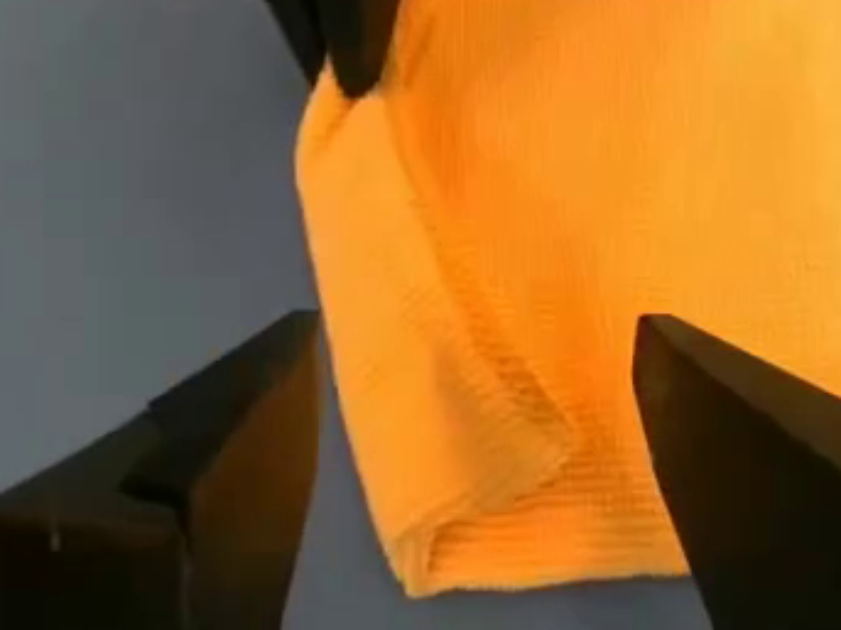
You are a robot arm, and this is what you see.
Query: Lining up with the cloth @ (776, 101) — what's the left/right and up/down move for the gripper in cm?
Result: Correction is 6.6 centimetres right and 1.9 centimetres up.
Query: If the gripper moves 10 centimetres in the direction it points, is it still short of the cloth @ (776, 101), or not? Return a boolean.
Result: False
